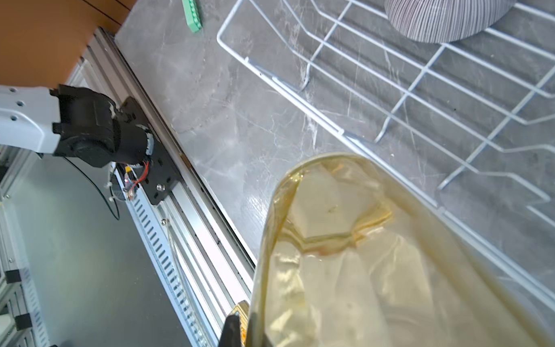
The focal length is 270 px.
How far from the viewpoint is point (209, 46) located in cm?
42.6

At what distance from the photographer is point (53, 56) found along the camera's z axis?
1.787 feet

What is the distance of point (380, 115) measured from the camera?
311 millimetres

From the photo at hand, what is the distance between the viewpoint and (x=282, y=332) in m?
0.082

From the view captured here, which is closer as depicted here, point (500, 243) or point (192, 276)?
point (500, 243)

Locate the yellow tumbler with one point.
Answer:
[360,295]

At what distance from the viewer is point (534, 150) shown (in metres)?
0.256

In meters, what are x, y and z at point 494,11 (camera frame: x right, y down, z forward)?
(0.181, -0.127, 0.243)

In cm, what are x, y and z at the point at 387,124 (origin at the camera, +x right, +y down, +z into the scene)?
(11.4, -4.8, 29.4)

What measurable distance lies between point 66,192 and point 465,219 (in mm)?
680

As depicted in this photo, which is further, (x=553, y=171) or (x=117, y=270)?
(x=117, y=270)

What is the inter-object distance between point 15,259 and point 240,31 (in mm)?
716

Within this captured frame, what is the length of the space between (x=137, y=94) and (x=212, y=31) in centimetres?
18.1

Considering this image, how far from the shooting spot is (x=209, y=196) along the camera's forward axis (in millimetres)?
403

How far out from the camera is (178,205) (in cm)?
42.1

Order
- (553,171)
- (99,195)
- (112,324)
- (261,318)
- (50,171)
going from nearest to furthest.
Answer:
(261,318)
(553,171)
(112,324)
(99,195)
(50,171)

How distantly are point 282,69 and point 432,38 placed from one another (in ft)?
0.566

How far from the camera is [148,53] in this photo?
1.589ft
